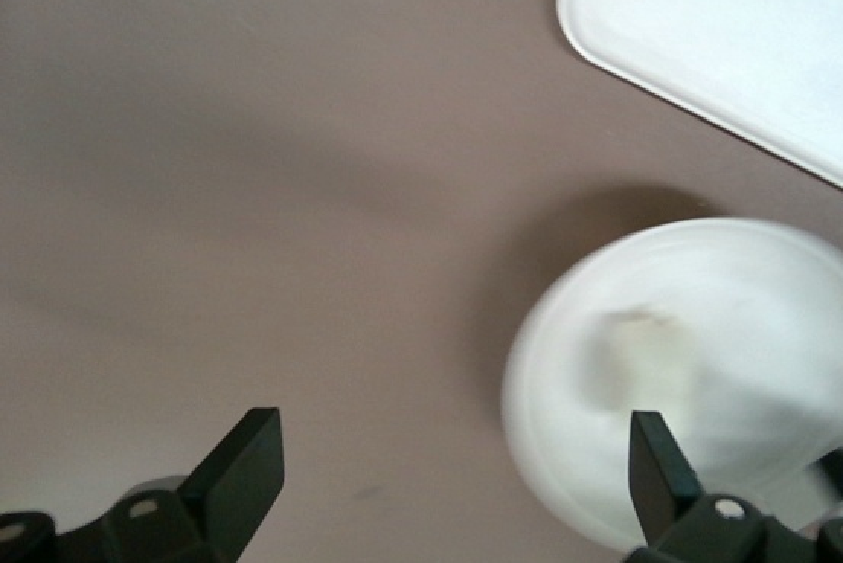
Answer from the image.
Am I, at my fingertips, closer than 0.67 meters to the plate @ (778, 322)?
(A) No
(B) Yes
B
